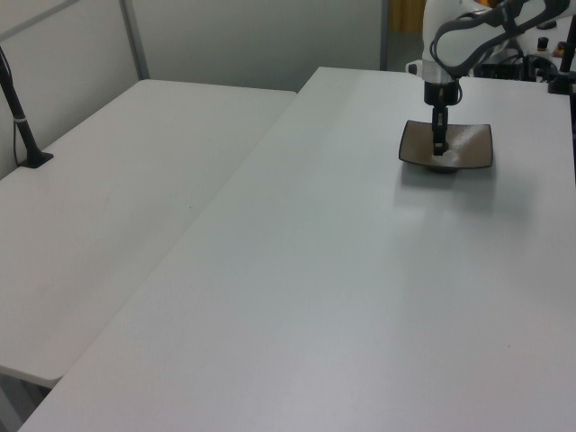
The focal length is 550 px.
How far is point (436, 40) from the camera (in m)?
1.082
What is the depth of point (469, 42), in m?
1.027
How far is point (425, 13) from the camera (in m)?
1.159
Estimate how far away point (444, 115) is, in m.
1.239
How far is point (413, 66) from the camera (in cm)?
125.3
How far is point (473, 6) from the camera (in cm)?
110.8
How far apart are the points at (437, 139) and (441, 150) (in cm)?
4.1
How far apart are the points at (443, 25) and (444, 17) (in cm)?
1.6
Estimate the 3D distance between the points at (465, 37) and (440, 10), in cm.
13.3
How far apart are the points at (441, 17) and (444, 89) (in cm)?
15.6
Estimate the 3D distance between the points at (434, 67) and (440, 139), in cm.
16.9
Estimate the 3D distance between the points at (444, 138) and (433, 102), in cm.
8.6
